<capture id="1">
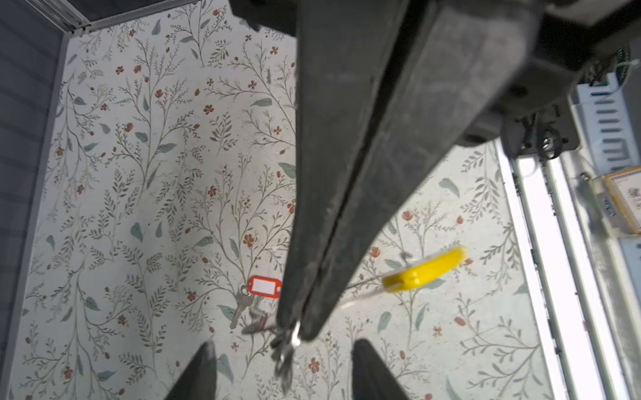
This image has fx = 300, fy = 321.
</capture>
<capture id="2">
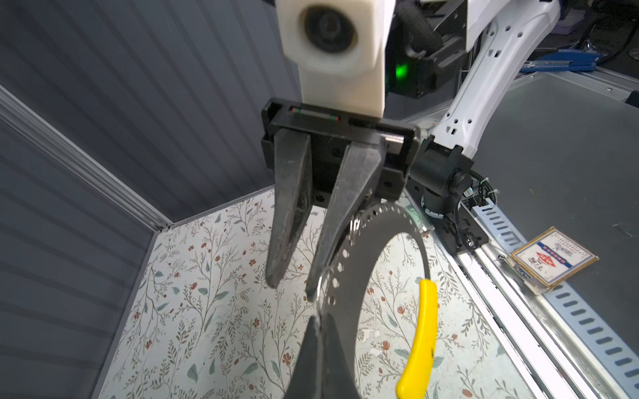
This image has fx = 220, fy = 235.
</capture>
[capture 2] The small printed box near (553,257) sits 0.337 meters from the camera.
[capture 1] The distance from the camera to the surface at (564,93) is 0.091 meters.
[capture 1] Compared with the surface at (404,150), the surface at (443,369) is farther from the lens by 0.288 meters.
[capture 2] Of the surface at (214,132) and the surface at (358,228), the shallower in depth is the surface at (358,228).
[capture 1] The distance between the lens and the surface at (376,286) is 0.378 meters.
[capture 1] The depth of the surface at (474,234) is 0.375 meters.
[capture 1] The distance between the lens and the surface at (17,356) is 0.425 meters.
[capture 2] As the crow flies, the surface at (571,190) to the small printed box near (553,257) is 0.164 meters.
